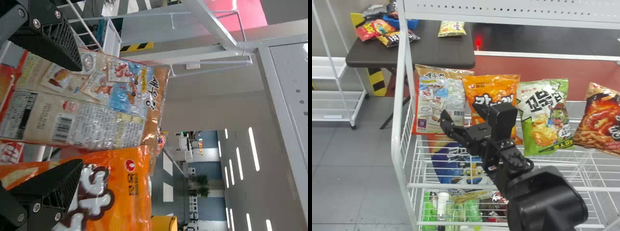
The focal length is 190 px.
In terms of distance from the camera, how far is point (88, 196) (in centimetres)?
19.1

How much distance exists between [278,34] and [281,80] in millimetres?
1648

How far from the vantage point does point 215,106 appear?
5.467 ft

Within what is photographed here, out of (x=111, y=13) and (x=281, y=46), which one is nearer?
(x=281, y=46)

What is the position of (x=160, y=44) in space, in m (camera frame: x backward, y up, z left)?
(-1.905, 0.705, -0.044)

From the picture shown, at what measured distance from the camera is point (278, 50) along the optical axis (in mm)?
276

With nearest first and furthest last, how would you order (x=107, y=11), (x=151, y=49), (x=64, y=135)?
(x=64, y=135) → (x=151, y=49) → (x=107, y=11)

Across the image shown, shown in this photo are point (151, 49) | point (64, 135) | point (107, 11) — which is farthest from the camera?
point (107, 11)

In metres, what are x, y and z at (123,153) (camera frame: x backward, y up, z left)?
(-0.232, -0.048, 0.039)

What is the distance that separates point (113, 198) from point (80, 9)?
246.1 cm

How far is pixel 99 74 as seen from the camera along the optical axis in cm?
25.4

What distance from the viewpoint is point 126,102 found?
260mm

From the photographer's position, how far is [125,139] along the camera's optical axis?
0.824 ft

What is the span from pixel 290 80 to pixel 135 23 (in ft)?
7.201

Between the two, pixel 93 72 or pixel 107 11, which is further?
pixel 107 11

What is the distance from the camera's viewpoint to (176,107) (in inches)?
67.11

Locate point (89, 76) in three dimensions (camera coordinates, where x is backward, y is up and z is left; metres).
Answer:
(-0.250, 0.050, 0.088)

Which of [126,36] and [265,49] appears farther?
[126,36]

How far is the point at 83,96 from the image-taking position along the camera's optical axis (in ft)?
0.795

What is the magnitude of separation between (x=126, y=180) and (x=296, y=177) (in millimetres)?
187

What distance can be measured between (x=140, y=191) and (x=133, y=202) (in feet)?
0.049

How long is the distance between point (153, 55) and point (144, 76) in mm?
59

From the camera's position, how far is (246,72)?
1.473 metres
